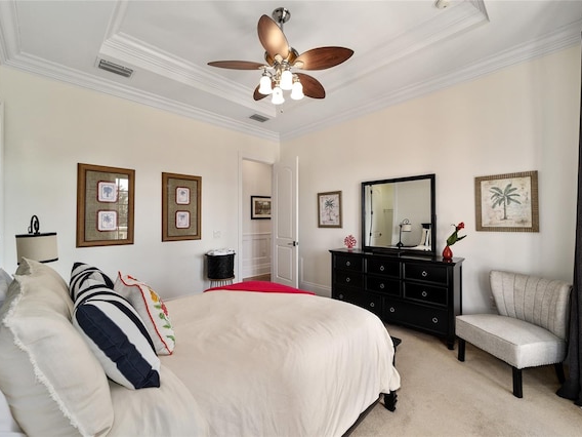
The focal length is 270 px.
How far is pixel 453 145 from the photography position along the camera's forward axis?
10.1 ft

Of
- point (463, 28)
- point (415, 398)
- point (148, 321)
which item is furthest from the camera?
point (463, 28)

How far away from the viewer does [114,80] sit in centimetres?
317

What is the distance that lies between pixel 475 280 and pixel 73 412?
334 cm

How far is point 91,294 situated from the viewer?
1104 millimetres

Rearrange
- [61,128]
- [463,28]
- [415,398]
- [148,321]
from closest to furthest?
1. [148,321]
2. [415,398]
3. [463,28]
4. [61,128]

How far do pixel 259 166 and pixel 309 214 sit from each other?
2.50 meters

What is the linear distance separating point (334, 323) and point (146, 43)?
311 centimetres

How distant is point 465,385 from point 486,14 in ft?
9.77

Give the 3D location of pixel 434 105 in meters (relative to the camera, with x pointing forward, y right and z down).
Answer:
(3.22, 1.70, -1.33)

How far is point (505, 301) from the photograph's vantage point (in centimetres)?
245

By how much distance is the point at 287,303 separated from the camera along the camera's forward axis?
2012mm

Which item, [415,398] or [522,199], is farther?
[522,199]

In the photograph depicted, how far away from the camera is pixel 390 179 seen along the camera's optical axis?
3.59 metres

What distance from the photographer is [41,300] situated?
36.0 inches

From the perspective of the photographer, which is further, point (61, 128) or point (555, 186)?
point (61, 128)

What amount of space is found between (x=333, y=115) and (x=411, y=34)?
5.59ft

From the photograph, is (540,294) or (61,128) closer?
(540,294)

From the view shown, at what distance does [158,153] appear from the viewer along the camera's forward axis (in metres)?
3.66

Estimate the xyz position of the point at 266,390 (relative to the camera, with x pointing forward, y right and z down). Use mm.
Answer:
(1113, -97, 698)

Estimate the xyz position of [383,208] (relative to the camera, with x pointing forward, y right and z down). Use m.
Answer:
(3.64, 1.24, -0.13)

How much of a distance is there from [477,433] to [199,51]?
3.88 m

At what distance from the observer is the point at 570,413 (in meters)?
1.80
